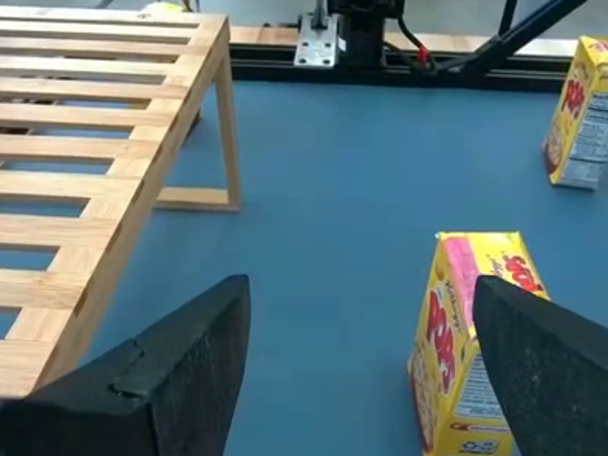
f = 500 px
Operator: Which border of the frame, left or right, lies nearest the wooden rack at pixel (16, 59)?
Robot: left
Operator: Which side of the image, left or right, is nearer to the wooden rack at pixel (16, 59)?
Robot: left
